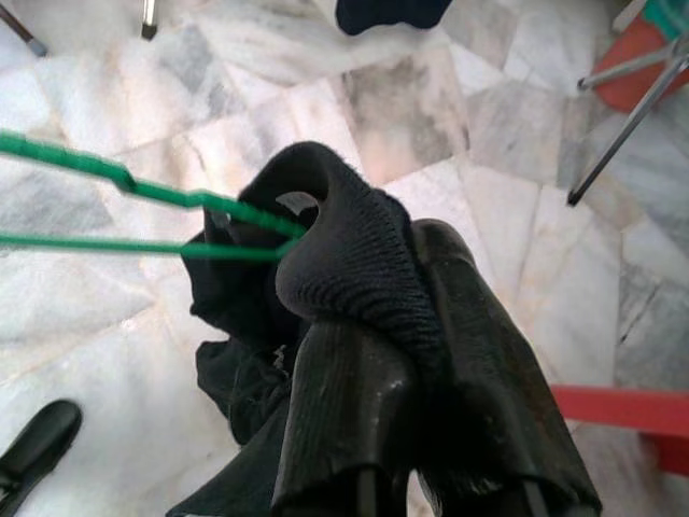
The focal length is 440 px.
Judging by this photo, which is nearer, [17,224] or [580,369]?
[17,224]

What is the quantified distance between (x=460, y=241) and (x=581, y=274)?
3.466ft

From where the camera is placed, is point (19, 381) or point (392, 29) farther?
point (392, 29)

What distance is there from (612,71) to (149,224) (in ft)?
3.74

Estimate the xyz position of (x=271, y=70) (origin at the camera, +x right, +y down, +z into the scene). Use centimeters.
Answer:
(-17.3, -42.8, 101.4)

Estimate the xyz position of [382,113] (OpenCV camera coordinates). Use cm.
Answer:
(8.7, -33.6, 104.2)

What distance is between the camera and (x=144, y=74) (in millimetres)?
939

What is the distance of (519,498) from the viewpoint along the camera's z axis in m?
0.08

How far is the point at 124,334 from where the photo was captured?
761 millimetres

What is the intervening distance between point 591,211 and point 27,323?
1.22 meters

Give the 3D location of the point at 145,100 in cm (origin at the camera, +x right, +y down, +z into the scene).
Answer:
(-42.3, -32.5, 91.9)

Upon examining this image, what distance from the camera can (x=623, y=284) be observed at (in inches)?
40.46

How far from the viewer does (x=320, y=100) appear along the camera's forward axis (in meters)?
1.01

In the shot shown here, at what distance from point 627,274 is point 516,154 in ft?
1.27

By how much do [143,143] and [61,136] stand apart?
0.491 feet

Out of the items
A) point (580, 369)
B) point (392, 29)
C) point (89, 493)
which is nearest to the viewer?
point (89, 493)

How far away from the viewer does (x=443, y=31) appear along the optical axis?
3.899 ft

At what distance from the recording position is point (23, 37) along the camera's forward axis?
0.87 metres

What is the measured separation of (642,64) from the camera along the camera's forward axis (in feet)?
3.24

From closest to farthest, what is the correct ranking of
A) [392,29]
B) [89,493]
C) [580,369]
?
[89,493], [580,369], [392,29]

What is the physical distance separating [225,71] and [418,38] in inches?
20.47

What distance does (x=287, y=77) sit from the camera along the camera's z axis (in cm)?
101.7

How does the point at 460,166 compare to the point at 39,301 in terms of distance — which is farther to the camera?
the point at 460,166
